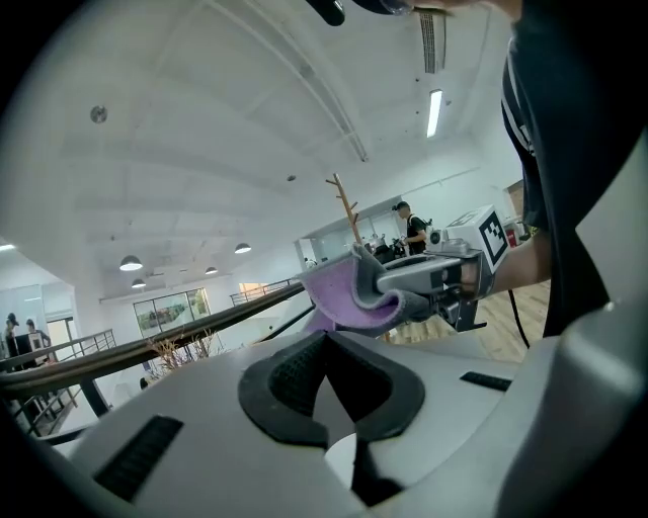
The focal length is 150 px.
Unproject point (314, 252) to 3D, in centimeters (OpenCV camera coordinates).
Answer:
(-34.2, -13.1, 563.0)

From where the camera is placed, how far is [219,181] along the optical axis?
305.7 cm

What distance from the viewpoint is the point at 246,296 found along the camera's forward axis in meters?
6.404

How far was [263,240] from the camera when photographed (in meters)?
5.407

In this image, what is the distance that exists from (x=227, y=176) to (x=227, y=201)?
3.726 ft

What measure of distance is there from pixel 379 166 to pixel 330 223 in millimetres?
2051

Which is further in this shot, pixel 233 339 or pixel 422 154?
pixel 233 339

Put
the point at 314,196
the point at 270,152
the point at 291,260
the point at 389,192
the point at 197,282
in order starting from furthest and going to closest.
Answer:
the point at 197,282 > the point at 291,260 > the point at 314,196 > the point at 389,192 > the point at 270,152

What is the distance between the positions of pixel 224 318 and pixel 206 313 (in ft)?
25.786

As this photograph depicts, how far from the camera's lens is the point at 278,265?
5478mm

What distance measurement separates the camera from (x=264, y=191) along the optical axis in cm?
416.7

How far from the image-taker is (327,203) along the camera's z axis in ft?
14.117

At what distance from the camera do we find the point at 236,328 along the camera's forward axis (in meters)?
6.303

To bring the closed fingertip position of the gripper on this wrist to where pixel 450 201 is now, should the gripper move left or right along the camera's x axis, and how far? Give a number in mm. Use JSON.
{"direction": "right", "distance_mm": 3141}

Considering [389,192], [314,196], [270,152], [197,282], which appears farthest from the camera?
[197,282]

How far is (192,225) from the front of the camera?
398.3cm

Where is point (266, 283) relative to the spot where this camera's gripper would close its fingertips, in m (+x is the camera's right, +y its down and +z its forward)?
(-2.266, 1.057, 5.726)

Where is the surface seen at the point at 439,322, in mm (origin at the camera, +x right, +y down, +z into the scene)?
(1457, 834, 1566)

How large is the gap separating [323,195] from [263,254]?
3143mm

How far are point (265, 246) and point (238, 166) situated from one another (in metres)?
3.047

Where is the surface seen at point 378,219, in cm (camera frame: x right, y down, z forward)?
(175.7, -119.4, 471.8)

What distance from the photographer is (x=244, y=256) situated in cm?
599.1

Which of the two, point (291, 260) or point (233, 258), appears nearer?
point (291, 260)

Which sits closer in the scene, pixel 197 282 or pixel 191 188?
pixel 191 188

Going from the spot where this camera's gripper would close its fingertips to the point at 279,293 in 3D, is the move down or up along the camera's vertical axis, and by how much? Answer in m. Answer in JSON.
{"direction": "down", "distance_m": 0.193}

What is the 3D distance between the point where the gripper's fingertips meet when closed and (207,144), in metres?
3.485

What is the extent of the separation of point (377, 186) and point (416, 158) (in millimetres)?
1300
